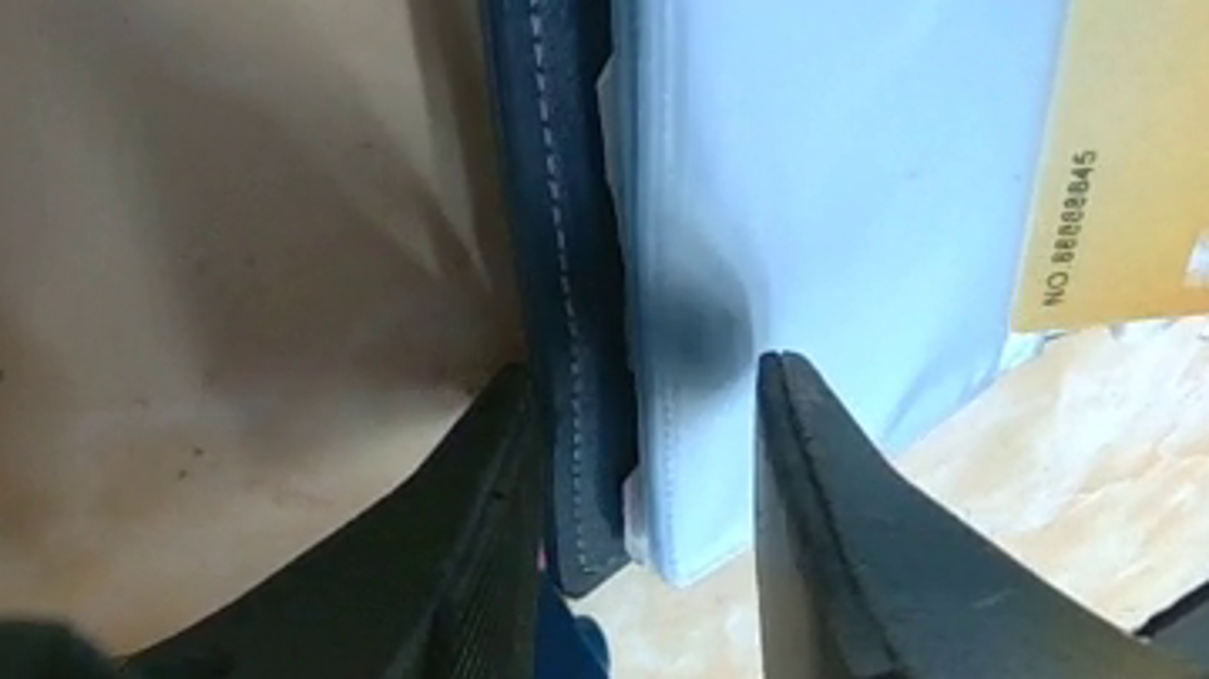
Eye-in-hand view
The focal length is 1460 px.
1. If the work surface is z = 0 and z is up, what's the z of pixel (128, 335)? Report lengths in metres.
Its height is 0.000 meters.
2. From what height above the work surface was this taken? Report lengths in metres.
It's 0.100 meters up.
